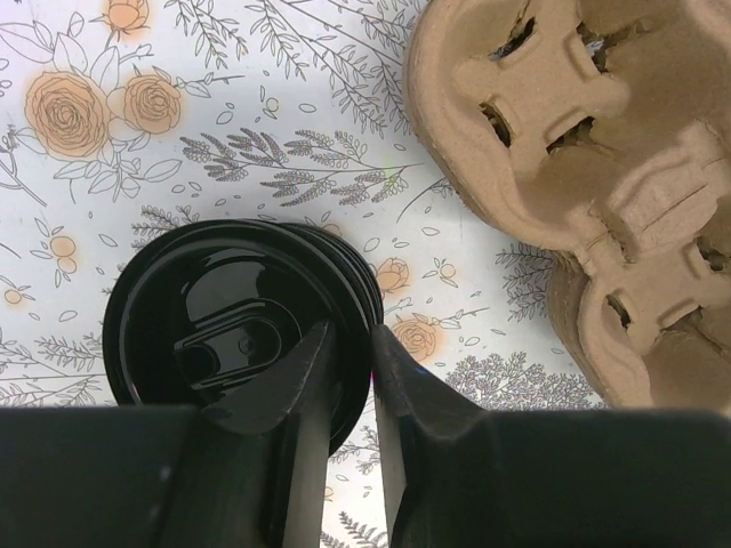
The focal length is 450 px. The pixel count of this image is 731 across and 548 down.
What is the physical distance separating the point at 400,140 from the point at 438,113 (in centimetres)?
6.9

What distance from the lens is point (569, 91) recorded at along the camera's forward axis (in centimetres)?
18.3

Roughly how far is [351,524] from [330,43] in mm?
279

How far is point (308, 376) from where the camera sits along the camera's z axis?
0.10 m

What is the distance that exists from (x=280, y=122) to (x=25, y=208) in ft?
0.45

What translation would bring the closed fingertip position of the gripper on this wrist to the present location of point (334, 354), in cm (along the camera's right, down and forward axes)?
(-0.6, 0.6, -0.6)

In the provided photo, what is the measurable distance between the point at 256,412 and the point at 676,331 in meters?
0.22

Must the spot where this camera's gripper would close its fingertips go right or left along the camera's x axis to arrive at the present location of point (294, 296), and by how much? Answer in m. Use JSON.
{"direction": "left", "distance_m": 0.022}

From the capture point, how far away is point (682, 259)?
0.21 meters

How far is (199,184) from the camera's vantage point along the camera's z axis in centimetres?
22.0

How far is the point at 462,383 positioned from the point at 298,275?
0.14 metres

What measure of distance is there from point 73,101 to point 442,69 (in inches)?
6.82

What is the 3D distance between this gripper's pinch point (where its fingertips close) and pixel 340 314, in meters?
0.009

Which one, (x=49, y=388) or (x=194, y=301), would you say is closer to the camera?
(x=194, y=301)

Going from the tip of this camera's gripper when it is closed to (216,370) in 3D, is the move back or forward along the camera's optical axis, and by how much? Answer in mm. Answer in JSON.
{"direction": "forward", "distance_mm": 21}

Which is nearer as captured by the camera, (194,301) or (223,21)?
(194,301)

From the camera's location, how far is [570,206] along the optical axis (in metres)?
0.17

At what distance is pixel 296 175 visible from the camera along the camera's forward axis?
22.0 cm

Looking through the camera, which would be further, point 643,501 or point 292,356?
point 292,356

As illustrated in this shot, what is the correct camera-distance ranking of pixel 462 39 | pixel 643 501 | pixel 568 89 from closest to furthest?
1. pixel 643 501
2. pixel 462 39
3. pixel 568 89

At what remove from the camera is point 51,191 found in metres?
0.22

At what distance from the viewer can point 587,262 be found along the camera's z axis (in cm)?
16.6

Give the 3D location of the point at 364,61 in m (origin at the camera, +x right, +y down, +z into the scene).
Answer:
(0.004, -0.100, 0.204)

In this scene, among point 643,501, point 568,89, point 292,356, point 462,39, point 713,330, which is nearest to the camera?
point 643,501

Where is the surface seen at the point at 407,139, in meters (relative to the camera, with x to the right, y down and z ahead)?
(0.024, -0.066, 0.215)

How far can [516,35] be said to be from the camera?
18.1 centimetres

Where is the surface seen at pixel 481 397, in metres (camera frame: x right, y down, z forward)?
(0.072, 0.069, 0.260)
